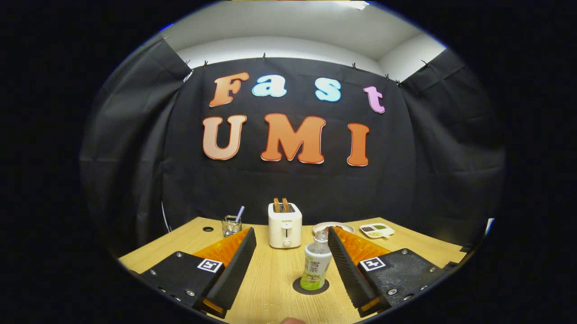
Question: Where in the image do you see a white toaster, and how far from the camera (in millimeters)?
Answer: [285, 224], 446mm

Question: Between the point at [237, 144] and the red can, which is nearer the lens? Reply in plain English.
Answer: I can't find the red can in this picture.

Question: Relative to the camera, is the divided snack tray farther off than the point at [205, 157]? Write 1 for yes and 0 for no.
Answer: 0

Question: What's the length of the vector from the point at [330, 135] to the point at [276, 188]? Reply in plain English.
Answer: The actual distance between the point at [330, 135] and the point at [276, 188] is close to 461mm.

